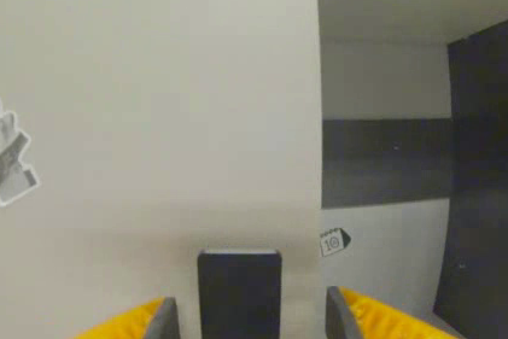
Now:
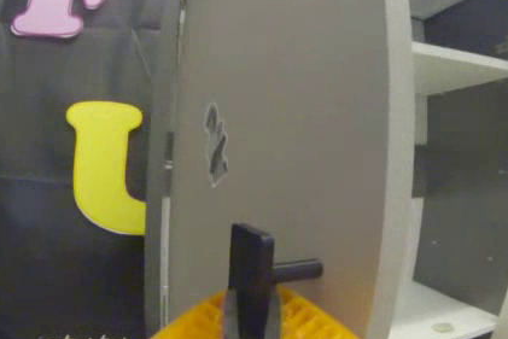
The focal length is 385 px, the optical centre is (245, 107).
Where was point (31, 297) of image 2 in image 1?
hidden
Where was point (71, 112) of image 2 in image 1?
hidden
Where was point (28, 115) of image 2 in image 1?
hidden
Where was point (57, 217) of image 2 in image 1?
hidden
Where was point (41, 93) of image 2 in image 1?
hidden
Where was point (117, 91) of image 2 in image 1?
hidden
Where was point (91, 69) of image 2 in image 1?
hidden
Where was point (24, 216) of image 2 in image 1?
hidden
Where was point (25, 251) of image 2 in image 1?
hidden
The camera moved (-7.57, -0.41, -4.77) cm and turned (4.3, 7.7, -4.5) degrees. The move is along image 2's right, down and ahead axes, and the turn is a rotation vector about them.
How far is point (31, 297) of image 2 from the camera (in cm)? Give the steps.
Same point in image 1: hidden, so can't triangulate
Depth by eye ≈ 57.1 cm
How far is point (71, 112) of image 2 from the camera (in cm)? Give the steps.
Same point in image 1: hidden, so can't triangulate
Depth by eye ≈ 64.1 cm
